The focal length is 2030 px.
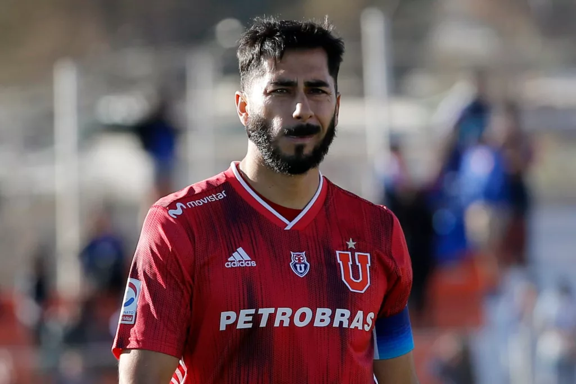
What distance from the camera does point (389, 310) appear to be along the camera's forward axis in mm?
7285

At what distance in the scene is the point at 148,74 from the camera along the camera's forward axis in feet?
97.7

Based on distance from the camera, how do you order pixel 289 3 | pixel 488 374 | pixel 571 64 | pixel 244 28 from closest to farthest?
pixel 244 28
pixel 488 374
pixel 571 64
pixel 289 3

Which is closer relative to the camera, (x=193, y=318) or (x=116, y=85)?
(x=193, y=318)

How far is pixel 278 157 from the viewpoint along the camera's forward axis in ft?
22.2

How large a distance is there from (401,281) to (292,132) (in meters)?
0.85

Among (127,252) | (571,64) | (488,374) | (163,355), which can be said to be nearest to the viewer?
(163,355)

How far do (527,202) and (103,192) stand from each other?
18.7m

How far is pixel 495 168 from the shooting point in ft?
61.8

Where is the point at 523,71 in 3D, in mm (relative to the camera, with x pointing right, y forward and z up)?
(3238, 27797, 1660)

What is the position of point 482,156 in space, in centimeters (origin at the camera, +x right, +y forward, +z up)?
(182, 1897, 34)

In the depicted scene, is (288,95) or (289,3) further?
(289,3)

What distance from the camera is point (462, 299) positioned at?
64.7ft

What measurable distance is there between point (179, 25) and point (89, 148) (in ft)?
87.7

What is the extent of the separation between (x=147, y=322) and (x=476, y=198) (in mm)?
12934

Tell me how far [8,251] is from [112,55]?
767cm

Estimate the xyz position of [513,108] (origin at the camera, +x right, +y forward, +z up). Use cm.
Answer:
(226, 2036, 84)

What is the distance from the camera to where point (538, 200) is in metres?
27.1

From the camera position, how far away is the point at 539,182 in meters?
36.7

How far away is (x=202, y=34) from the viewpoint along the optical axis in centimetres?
4881

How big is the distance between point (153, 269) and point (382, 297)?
102 centimetres

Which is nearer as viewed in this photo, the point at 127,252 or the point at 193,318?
the point at 193,318

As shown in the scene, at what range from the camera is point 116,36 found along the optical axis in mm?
63562
